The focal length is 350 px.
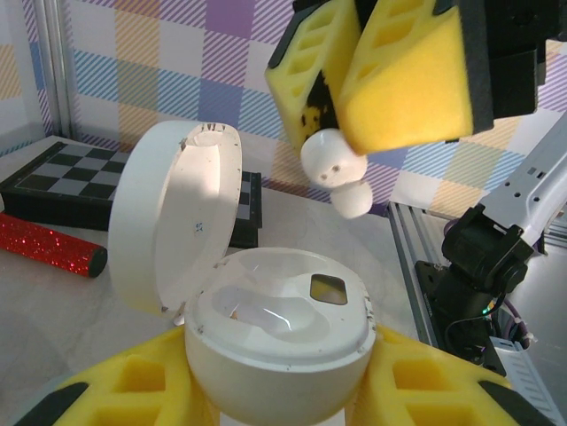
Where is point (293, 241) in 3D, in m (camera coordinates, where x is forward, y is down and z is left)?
(0.556, 0.044, -0.024)

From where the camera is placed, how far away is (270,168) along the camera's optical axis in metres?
0.762

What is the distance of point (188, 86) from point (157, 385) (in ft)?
2.349

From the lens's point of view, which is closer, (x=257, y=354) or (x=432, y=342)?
(x=257, y=354)

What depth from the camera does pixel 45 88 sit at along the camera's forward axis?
0.704 metres

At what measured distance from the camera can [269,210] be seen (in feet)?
2.051

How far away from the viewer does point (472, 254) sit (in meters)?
0.401

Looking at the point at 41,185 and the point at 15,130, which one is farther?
the point at 15,130

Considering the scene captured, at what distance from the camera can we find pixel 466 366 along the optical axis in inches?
2.66

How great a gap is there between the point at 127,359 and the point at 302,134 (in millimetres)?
68

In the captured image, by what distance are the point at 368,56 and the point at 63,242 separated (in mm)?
419

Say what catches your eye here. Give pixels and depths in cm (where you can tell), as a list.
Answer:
- glossy white bean-shaped plastic earbud [337, 173]: 9.3 cm
- round white plastic charging case [275, 333]: 6.8 cm
- hinged lid [178, 223]

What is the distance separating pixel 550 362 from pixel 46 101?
971 millimetres

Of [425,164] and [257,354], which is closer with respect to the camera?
[257,354]

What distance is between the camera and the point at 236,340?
0.065 meters

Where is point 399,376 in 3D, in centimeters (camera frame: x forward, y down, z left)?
(6.9, 3.3, -2.4)

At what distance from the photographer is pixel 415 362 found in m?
0.070

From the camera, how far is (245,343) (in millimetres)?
64
